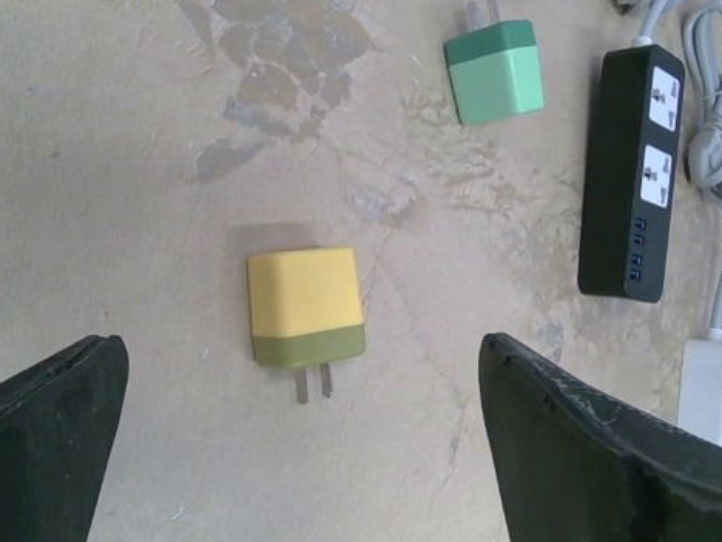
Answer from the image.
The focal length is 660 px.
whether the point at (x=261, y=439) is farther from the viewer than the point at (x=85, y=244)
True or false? True.
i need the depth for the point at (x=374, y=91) 312 mm, roughly.
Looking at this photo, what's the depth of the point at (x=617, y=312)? Roughly 453 mm.
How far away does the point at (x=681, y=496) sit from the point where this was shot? Roughly 69 mm from the viewpoint.
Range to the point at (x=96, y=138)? Maybe 227 mm.
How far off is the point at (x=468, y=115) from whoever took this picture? The depth is 347 mm.
